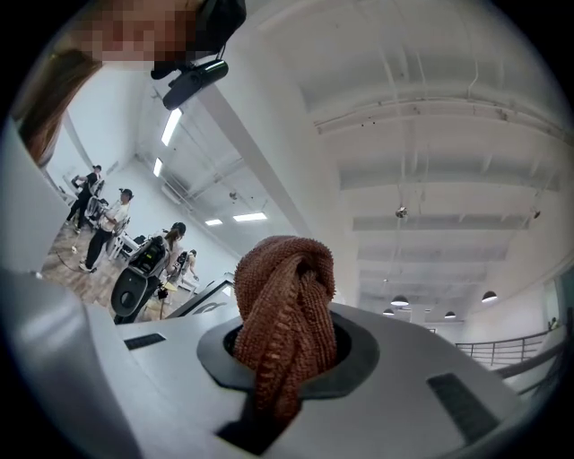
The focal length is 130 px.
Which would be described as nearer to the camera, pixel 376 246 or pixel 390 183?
pixel 390 183

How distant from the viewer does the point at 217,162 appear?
10.486ft

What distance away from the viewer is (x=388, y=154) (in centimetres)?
180.0

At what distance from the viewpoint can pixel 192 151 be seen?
120.55 inches

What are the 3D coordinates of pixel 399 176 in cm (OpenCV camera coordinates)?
(201.8, -102.8, 200.4)

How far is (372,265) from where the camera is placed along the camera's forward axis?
14.745ft

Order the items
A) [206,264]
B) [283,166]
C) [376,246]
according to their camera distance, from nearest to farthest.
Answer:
[283,166]
[376,246]
[206,264]

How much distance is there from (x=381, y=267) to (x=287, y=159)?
5098 millimetres

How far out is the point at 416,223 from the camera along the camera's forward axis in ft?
8.651

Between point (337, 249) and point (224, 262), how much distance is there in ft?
21.523

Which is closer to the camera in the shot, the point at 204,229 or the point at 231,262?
the point at 204,229

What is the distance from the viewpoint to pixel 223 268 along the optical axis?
7032 millimetres

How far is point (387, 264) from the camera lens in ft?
13.342

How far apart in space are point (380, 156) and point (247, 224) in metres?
5.252

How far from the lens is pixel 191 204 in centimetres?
521.1

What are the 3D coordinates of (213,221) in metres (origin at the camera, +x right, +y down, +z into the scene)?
(-2.983, -0.384, 4.889)

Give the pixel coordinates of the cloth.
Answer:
[288, 314]

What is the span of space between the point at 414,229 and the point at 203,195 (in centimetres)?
729.3
